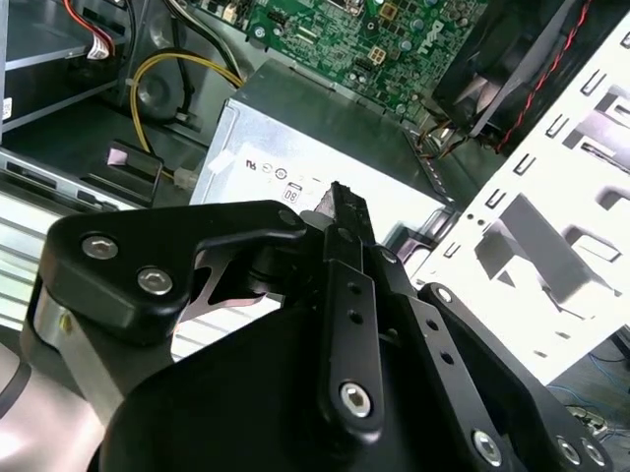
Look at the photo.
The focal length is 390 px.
The photo places the spot at pixel 422,151 at a depth of 11 inches.
Depth-wise, of the spot at pixel 85,59 and the spot at pixel 85,327, the nearer is the spot at pixel 85,327.
The range from the camera to the spot at pixel 147,38 is 13 inches.
The distance from the camera to the spot at pixel 234,339 comes out to 3 inches.
The spot at pixel 133,19 sits 12 inches from the camera.
Relative to the camera, the spot at pixel 329,147 sits at a depth of 8 inches.
The spot at pixel 329,147 lies at a distance from the spot at pixel 85,59 of about 8 inches.
